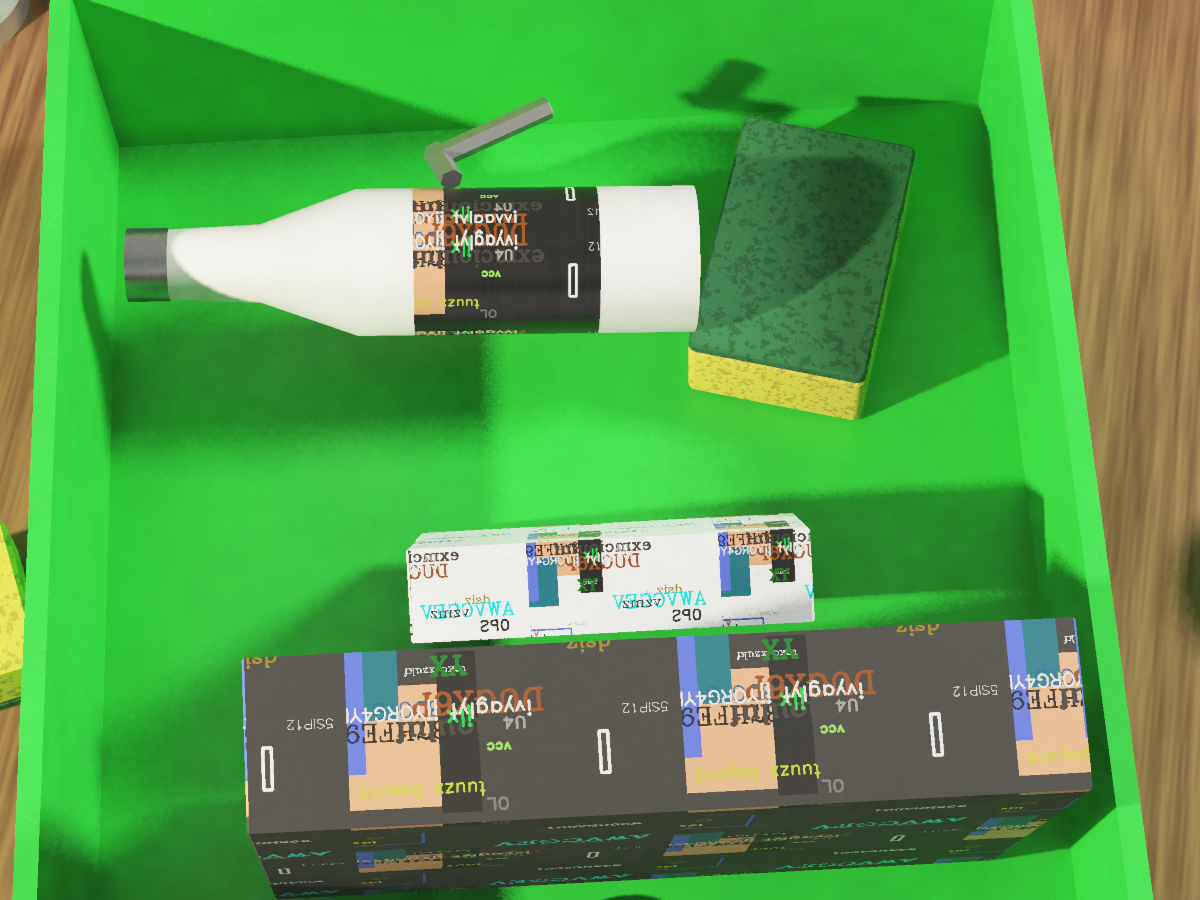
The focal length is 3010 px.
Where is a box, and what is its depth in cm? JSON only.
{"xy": [610, 578], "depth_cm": 114.1}
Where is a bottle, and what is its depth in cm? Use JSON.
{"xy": [447, 261], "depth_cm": 120.1}
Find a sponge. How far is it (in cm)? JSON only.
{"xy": [801, 268], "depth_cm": 125.6}
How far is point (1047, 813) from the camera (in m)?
1.055
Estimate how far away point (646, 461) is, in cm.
126.2
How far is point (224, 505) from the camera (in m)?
1.258
